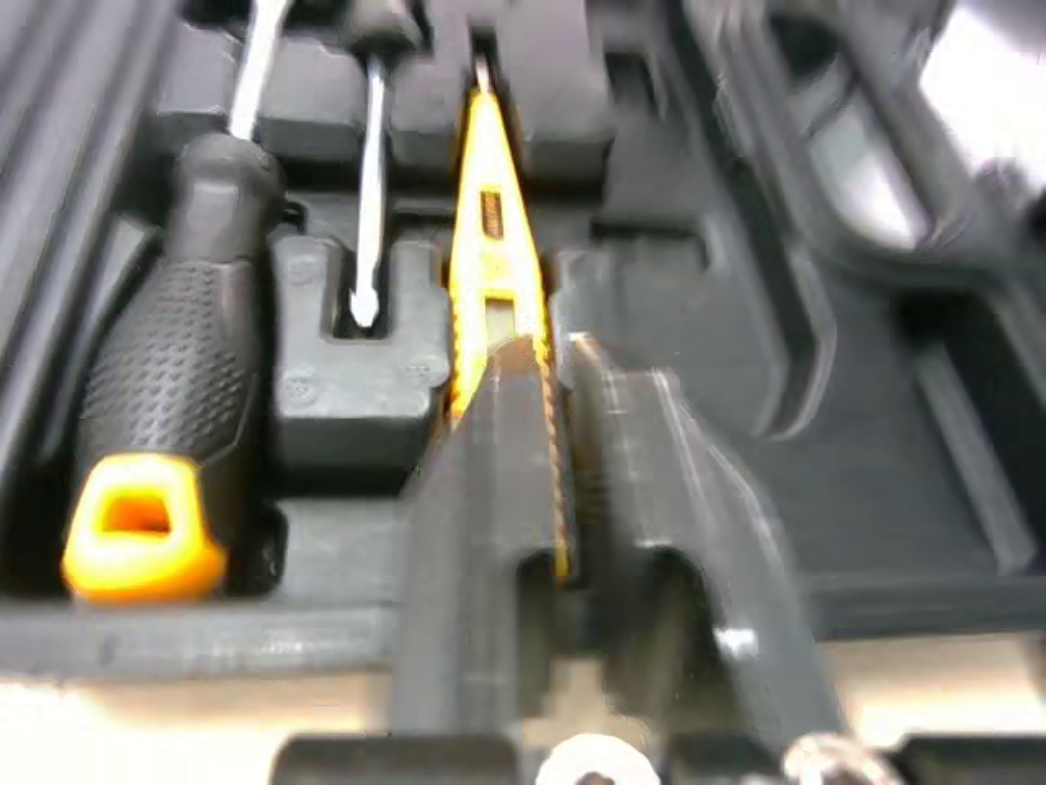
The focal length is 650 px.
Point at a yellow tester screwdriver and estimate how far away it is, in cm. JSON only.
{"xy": [484, 244], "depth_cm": 12.5}
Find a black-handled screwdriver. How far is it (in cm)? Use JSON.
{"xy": [164, 394], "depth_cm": 9.1}
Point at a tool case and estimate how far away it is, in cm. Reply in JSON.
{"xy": [916, 408], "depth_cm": 12.9}
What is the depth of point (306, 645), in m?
0.082
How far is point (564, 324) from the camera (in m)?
0.112
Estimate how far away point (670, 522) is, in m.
0.062
